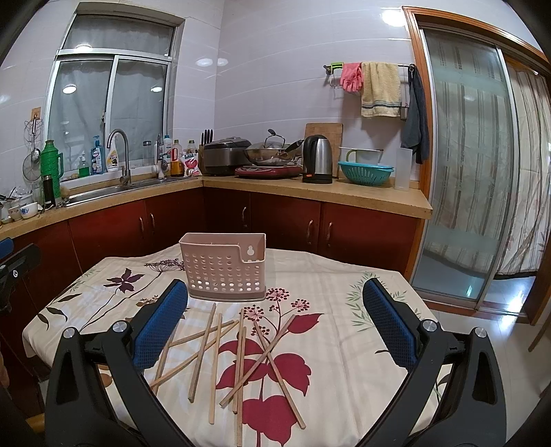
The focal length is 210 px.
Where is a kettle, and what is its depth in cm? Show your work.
Location: (316, 152)
Endpoints: (302, 159), (332, 159)
Size in the image = 332 − 302 = 30 px
Real size ≈ 14.1 cm
Depth = focal length × real size / size in the image = 210 × 14.1 / 30 = 98.7 cm
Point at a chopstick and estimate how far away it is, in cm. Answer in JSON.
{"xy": [259, 333], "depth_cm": 36.9}
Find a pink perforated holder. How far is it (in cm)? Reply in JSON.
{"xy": [224, 264], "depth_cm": 43.3}
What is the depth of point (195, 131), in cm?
163.6
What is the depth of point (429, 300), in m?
1.229
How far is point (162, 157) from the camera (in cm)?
133.2
